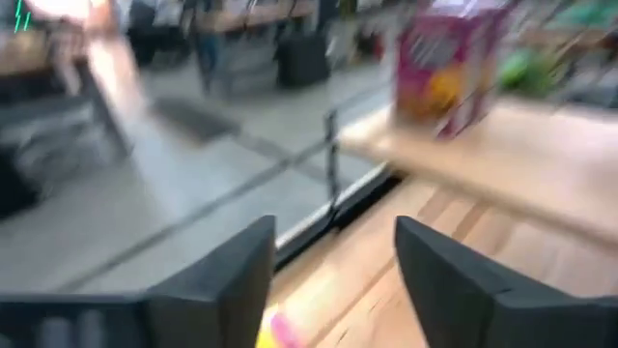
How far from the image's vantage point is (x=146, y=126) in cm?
293.7

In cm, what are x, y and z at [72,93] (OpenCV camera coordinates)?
(-180.0, -62.9, 233.7)

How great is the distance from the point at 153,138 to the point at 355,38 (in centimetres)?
279.9

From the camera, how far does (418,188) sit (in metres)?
0.51

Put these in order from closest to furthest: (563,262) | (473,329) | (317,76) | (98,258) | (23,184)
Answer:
(473,329) < (563,262) < (98,258) < (23,184) < (317,76)

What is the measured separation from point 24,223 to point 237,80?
2338 millimetres

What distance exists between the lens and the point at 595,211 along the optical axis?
228mm

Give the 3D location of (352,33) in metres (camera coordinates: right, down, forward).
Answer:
(0.557, -1.911, 4.161)

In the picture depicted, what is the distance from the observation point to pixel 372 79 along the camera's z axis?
349.7cm

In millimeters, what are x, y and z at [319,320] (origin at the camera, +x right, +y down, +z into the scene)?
(8, 151, 327)

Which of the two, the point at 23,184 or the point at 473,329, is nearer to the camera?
the point at 473,329

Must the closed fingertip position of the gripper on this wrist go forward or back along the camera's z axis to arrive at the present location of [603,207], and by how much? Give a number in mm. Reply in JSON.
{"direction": "forward", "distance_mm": 122}

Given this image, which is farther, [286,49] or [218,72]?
[218,72]

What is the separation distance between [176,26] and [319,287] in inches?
155.11

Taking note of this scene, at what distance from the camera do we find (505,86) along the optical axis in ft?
1.55

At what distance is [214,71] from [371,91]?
1.77 metres

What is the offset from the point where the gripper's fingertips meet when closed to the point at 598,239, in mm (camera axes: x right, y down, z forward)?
(185, 24, 101)

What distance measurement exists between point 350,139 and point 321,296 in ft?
0.58

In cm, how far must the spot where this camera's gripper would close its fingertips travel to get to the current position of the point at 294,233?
32.1

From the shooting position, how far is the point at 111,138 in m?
2.65

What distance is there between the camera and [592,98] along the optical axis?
195.2cm

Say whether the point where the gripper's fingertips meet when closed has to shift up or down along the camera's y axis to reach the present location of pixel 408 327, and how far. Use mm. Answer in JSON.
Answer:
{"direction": "down", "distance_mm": 132}

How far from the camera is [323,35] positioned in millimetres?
3277

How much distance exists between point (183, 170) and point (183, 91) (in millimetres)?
1903

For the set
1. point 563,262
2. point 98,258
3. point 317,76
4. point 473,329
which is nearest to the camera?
point 473,329

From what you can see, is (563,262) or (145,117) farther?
(145,117)

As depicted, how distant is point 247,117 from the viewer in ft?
9.54
